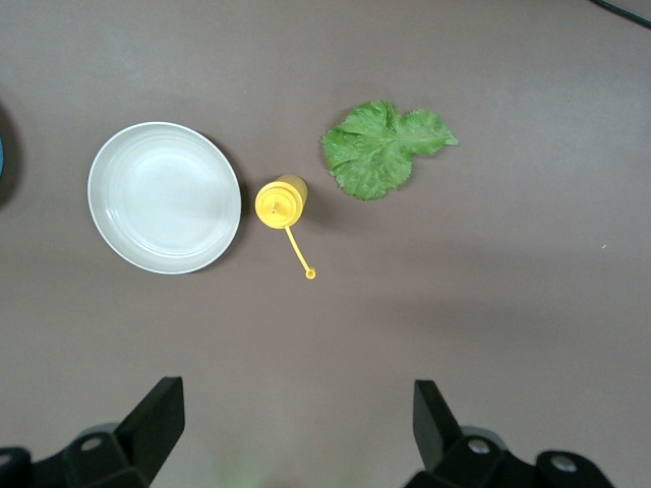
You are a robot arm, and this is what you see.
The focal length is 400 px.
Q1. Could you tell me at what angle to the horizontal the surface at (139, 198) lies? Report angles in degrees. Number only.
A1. 2

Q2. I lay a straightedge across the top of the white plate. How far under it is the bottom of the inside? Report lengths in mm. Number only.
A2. 19

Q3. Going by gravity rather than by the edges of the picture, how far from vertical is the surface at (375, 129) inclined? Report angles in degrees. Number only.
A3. 71

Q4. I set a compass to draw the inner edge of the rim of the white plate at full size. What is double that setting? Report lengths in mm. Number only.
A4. 185

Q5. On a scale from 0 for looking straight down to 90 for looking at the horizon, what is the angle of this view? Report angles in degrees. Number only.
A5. 14

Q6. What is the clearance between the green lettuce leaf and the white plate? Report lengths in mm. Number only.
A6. 117

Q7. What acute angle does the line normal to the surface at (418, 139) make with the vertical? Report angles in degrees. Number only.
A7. 17

